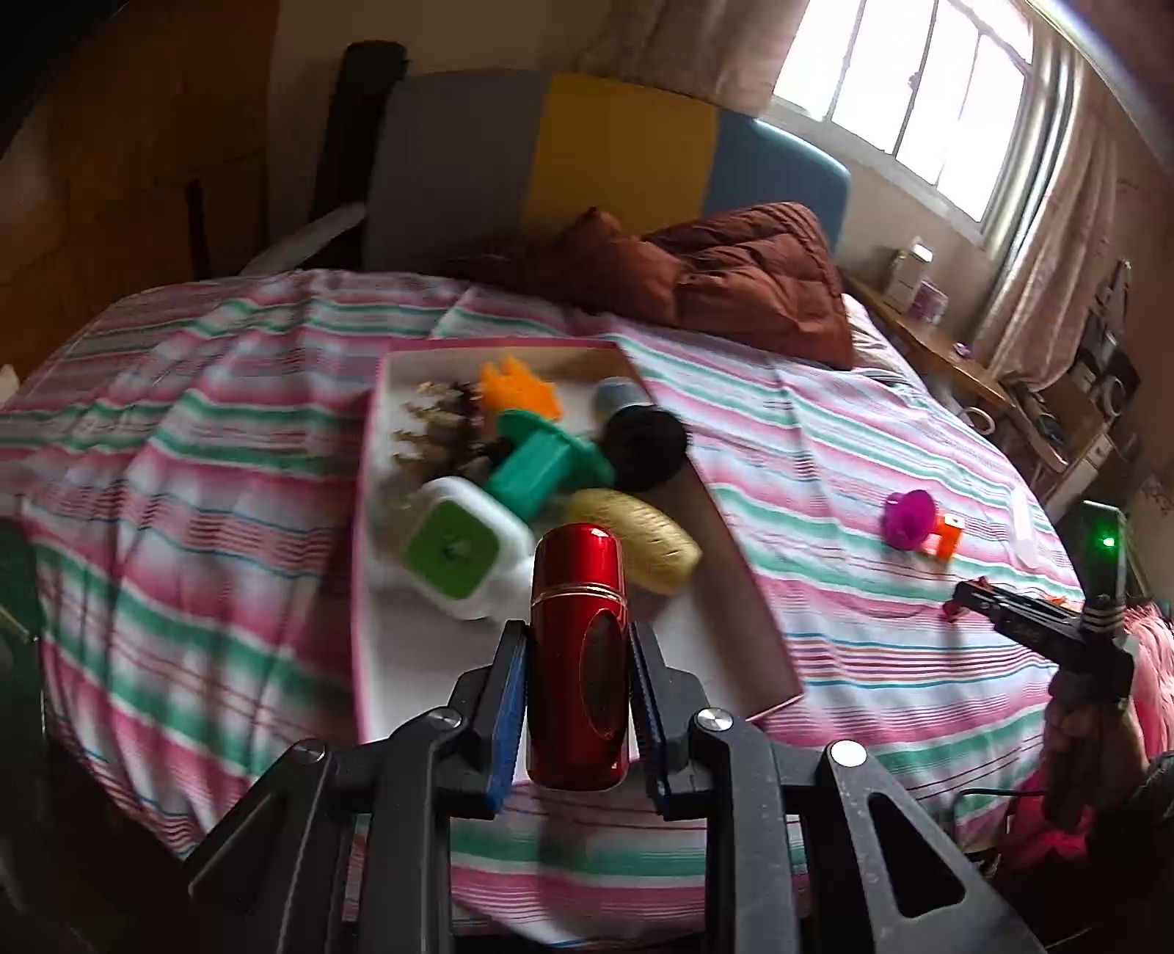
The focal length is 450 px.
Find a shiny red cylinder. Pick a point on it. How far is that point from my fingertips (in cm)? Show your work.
Where the fingertips would meet: at (576, 630), depth: about 13.1 cm
Shiny red cylinder: at (577, 660), depth: about 9.9 cm
Forward = object depth - fingertip depth = 9.9 - 13.1 = -3.2 cm
Right of the fingertips: about 0.0 cm
Down from the fingertips: about -0.1 cm
Total distance = sqrt(forward^2 + right^2 + down^2) = sqrt((-3.2)^2 + 0.0^2 + (-0.1)^2) = 3.2 cm
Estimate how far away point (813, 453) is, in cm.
36.7
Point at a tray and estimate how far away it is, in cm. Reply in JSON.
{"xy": [715, 630], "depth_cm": 22.4}
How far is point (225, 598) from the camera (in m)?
0.180
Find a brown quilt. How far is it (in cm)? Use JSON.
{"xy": [752, 276], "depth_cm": 47.6}
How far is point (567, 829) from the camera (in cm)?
15.5
